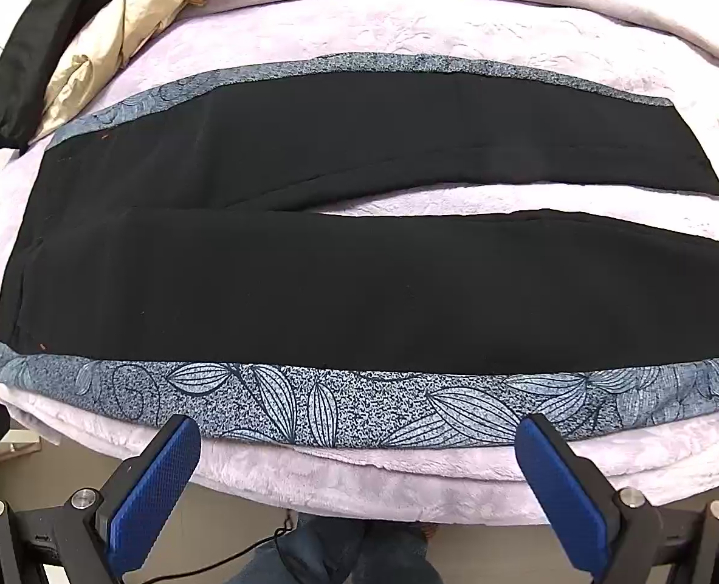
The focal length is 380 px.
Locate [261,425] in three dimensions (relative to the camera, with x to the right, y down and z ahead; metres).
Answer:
(-0.056, 0.077, 0.199)

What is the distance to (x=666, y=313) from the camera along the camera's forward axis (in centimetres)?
19.8

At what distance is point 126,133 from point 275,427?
35.0 cm

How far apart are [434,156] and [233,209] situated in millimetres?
157

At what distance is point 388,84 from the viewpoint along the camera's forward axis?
29.2 cm

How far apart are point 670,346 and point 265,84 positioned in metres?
0.403

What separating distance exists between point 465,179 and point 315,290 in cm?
13.6

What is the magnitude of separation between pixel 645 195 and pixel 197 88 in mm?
438

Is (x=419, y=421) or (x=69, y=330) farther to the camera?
(x=69, y=330)

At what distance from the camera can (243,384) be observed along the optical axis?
21.1 centimetres

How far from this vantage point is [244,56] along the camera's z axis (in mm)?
334

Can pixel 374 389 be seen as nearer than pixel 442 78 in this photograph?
Yes

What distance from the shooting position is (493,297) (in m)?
0.213

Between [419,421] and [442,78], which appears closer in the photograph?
[419,421]

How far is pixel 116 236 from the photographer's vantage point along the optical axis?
0.269m

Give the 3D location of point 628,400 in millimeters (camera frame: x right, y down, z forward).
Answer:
(170, 67, 183)

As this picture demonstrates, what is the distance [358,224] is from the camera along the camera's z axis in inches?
9.25

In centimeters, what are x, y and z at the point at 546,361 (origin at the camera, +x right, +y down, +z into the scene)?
(11.1, 4.0, 19.8)

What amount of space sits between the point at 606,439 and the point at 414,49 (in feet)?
1.175

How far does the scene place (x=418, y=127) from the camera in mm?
272

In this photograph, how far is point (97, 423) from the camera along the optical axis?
23.9 cm
